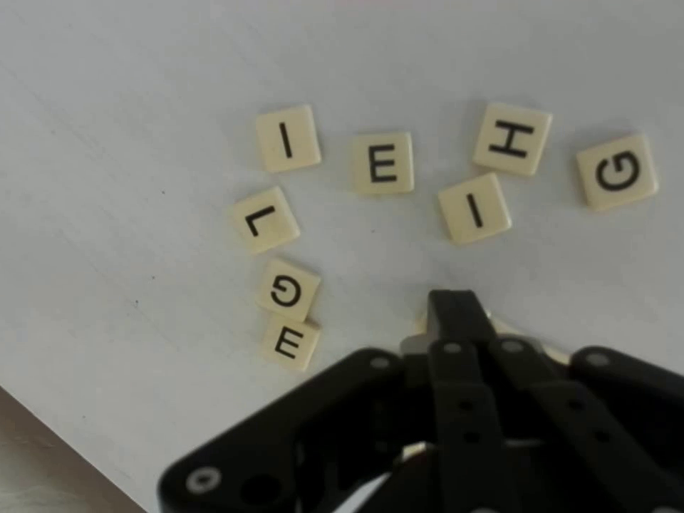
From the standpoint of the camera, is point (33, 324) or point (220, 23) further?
point (33, 324)

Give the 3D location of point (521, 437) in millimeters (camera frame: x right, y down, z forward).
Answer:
(37, 37, 106)

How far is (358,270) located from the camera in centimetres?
17.8

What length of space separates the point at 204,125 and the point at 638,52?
0.432ft

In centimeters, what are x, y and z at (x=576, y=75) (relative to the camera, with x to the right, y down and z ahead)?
(6.7, -5.1, 14.7)

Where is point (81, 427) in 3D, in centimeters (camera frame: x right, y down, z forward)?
(-11.1, 7.3, 22.8)

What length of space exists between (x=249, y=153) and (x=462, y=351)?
9.6 centimetres

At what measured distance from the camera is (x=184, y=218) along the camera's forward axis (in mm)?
187

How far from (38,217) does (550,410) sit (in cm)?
18.9

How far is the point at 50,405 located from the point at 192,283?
0.094 meters

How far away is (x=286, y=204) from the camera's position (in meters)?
0.175

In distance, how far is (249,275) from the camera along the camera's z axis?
18.8 centimetres

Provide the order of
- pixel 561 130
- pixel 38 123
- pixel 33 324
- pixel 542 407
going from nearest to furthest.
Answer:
pixel 542 407
pixel 561 130
pixel 38 123
pixel 33 324

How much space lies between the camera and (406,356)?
0.132 meters

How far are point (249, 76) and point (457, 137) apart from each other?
6.8cm

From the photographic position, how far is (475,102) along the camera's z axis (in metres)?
0.154

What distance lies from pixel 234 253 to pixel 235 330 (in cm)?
3.1

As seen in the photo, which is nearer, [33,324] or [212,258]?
[212,258]

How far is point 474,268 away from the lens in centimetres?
17.0

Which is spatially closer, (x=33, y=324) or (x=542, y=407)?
(x=542, y=407)

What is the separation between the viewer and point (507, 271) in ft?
0.549

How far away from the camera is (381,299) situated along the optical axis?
0.180m

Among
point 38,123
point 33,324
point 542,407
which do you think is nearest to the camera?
point 542,407
